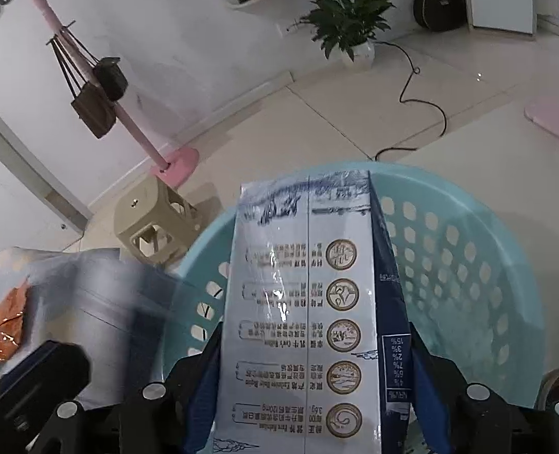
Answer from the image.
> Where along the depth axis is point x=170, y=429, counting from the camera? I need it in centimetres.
6.4 cm
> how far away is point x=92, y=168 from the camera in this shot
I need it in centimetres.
163.3 cm
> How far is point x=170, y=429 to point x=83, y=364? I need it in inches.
2.3 in
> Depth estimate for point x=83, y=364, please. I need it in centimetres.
9.7 cm
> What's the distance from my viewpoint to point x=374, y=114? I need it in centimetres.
128.9 cm
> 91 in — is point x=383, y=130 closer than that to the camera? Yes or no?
Yes
